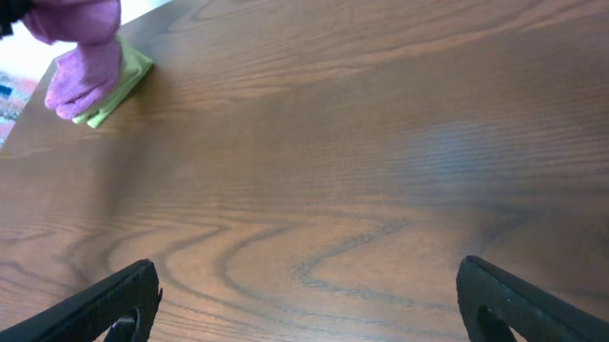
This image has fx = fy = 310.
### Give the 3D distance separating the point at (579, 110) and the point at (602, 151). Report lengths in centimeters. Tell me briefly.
From the point at (579, 110) to the point at (602, 151) it is 3.7 centimeters.

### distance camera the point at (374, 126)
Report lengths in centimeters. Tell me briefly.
The estimated depth of the point at (374, 126) from the camera is 31.3 centimeters.

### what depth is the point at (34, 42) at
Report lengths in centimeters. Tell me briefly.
Seen from the camera, the point at (34, 42) lies at a depth of 90.1 centimeters.

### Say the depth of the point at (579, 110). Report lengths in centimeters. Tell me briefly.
The camera sees the point at (579, 110) at a depth of 23.7 centimeters.

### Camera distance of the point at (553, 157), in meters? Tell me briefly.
The point at (553, 157) is at a depth of 0.231 meters.

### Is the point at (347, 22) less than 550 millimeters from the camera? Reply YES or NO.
YES

